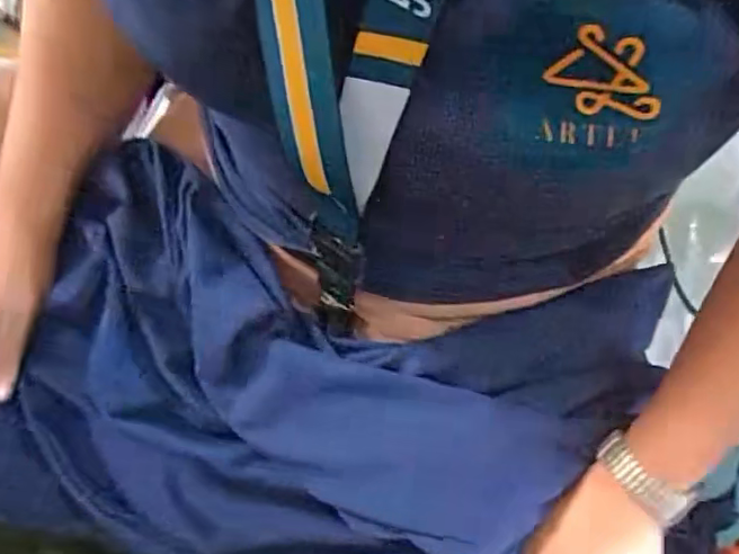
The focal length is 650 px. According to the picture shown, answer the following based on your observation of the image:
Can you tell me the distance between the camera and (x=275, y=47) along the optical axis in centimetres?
22.9

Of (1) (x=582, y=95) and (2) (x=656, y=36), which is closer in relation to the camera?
(2) (x=656, y=36)

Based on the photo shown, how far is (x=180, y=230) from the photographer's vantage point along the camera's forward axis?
41.6cm

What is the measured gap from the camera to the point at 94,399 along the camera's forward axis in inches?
16.53

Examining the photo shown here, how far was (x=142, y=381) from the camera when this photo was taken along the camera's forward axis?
1.369 ft

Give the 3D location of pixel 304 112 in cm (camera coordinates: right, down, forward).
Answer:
(-2.2, -5.9, 24.1)

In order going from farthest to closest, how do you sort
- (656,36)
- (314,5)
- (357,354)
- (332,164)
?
(357,354) → (332,164) → (314,5) → (656,36)

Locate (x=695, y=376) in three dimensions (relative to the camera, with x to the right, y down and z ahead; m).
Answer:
(0.178, 0.054, 0.334)

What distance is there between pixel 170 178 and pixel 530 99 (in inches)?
10.72

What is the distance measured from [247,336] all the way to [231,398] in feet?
0.13

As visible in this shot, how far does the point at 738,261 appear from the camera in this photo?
32.9cm

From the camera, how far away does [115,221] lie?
428 mm

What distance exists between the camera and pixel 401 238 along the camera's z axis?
31.2 cm

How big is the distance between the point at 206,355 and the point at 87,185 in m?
0.14

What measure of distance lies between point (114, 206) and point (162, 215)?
0.03 metres

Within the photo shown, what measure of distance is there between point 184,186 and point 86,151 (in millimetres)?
80

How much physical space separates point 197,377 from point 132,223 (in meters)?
0.10

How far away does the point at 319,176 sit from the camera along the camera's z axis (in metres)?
0.26

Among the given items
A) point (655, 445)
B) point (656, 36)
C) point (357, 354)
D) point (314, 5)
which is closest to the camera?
point (656, 36)

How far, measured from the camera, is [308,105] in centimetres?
23.9

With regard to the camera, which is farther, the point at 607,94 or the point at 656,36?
the point at 607,94

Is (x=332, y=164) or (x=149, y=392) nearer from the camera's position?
(x=332, y=164)

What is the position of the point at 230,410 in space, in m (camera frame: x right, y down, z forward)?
(-0.084, 0.083, 0.411)
